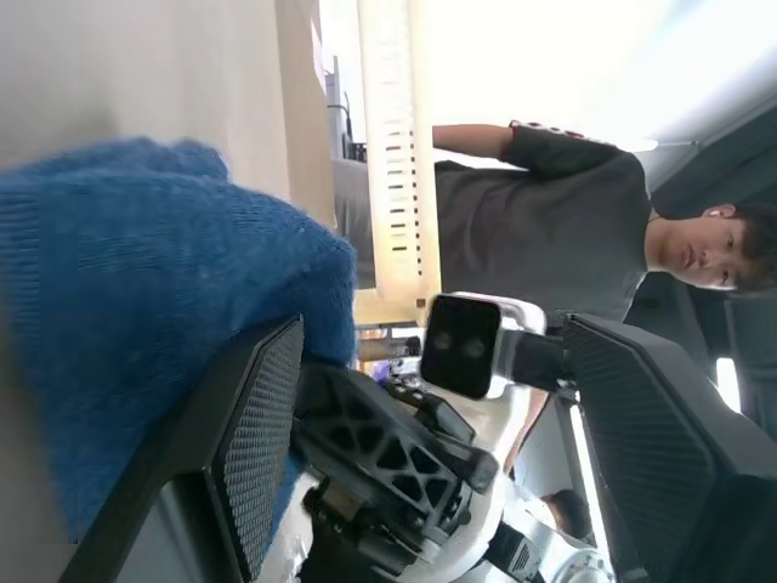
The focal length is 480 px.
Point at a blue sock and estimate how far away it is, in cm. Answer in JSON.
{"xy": [134, 304], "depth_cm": 7.8}
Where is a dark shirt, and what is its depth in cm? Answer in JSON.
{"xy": [545, 219], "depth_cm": 95.2}
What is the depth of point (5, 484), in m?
0.067
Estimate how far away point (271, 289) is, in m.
0.101
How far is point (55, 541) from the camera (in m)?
0.075
